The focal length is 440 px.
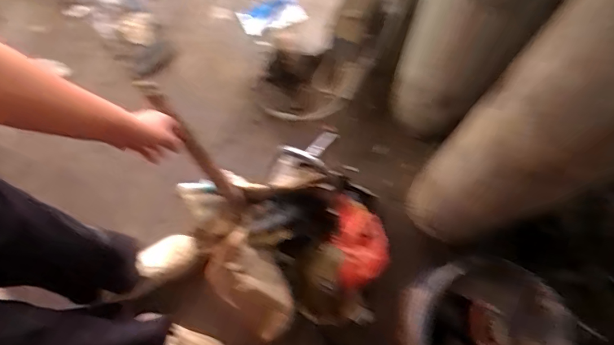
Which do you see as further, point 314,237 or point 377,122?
point 377,122

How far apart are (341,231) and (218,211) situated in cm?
31.3

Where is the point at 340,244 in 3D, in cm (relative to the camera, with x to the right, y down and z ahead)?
(7.8, 17.0, 103.7)

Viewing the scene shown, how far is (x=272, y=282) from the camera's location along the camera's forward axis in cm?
106.5

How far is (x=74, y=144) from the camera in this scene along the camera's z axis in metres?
1.26

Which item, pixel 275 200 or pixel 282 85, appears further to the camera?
pixel 282 85

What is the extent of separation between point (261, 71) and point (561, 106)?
0.98 metres

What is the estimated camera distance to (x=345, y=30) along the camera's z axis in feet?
3.93

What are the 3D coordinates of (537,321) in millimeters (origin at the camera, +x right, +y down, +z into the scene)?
(424, 273, 806)

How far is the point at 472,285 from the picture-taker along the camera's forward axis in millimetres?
860

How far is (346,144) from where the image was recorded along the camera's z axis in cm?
138.5

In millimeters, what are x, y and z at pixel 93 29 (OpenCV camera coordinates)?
(-692, -465, 1425)

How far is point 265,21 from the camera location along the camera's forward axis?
142.3cm

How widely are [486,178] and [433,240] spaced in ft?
1.29

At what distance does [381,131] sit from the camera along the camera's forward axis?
51.51 inches

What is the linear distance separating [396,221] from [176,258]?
23.93 inches

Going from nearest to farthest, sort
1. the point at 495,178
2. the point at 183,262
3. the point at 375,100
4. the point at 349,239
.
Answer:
the point at 495,178 < the point at 349,239 < the point at 183,262 < the point at 375,100

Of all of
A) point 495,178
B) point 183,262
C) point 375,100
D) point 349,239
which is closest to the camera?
point 495,178

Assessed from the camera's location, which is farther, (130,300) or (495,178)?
(130,300)

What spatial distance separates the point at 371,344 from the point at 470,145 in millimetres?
613

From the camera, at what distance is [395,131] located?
4.199ft

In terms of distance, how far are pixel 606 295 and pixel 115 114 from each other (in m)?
1.16

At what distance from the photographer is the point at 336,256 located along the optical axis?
102.1 centimetres
